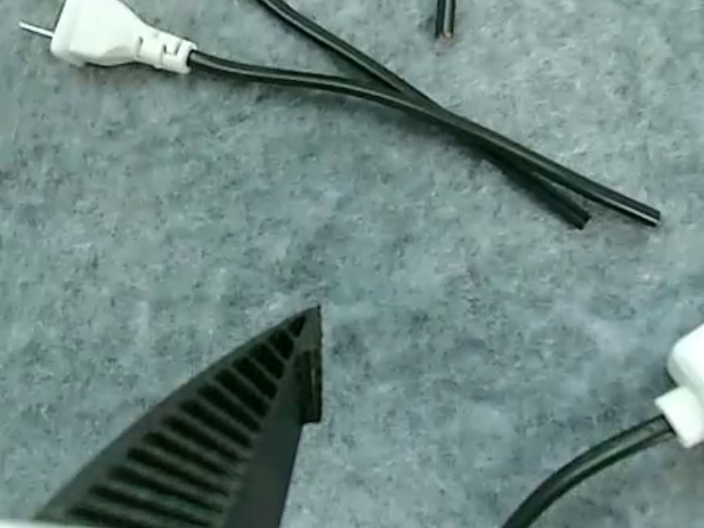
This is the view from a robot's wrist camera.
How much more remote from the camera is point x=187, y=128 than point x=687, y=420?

47 millimeters

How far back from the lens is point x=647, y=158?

177 millimeters

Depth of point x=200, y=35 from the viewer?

204 millimeters

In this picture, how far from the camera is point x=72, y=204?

207 millimeters

